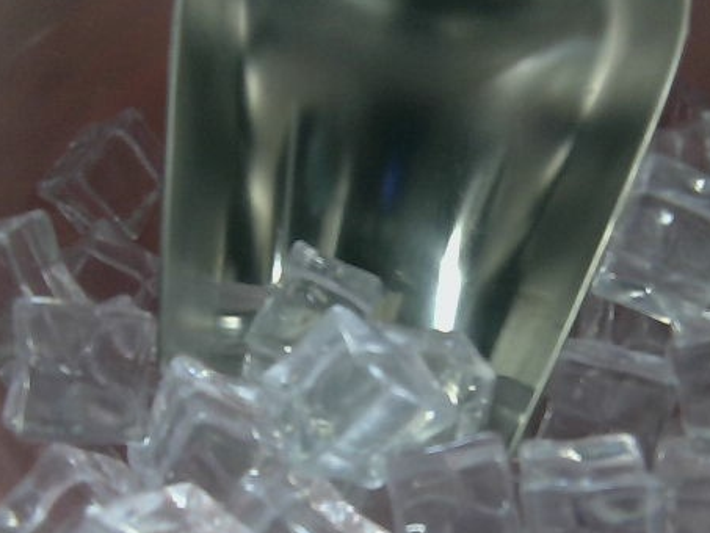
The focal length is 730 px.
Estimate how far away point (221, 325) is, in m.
0.16
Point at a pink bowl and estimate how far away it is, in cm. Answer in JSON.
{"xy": [44, 58], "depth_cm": 17.1}
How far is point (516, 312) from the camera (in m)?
0.15
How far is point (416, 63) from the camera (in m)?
0.16
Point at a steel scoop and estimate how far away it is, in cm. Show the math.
Location: (449, 134)
Edge pixels: (166, 187), (615, 211)
Size in the image = √((615 - 166)² + (211 - 187)²) = 450 px
Physical size ≈ 9.1 cm
Distance from the camera = focal length × physical size / size in the image = 730 × 9.1 / 450 = 14.8 cm
